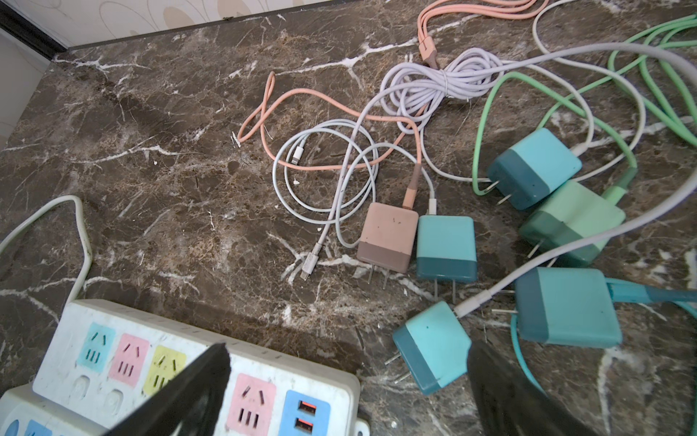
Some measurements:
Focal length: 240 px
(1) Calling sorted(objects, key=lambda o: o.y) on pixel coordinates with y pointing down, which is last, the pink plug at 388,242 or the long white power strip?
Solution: the long white power strip
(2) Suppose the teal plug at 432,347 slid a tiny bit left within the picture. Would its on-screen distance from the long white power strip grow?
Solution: no
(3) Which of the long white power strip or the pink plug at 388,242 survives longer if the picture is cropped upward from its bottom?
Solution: the pink plug
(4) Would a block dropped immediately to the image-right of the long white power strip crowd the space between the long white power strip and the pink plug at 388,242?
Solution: yes
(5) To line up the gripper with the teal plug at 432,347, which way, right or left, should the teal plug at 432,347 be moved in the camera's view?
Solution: left
